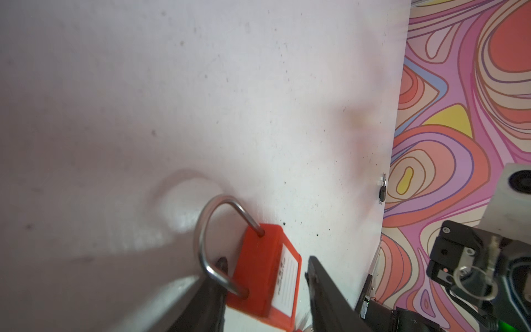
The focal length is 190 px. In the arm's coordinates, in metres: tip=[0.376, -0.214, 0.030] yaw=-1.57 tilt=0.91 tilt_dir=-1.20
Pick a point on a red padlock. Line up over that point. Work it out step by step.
Red padlock: at (264, 273)
Where the gripper would land: (265, 270)
Error right in the picture ≈ -0.003 m
Error up in the picture ≈ 0.000 m
Picture right, in the arm's axes = (cos(yaw), sin(yaw)) = (cos(-1.57), sin(-1.57)) = (0.001, -1.000)
Picture up, in the arm's axes = (-sin(yaw), cos(yaw)) = (1.000, 0.001)
Move = error right * picture right + error up * picture up = -0.003 * (0.001, -1.000) + 0.000 * (1.000, 0.001) = (0.000, 0.003) m
Target = tip + move = (0.376, -0.214) + (0.000, 0.003) = (0.376, -0.211) m
Length of the move = sqrt(0.000^2 + 0.003^2) = 0.003 m
Lined up before the move (within 0.02 m)? 0.003 < 0.02, so yes
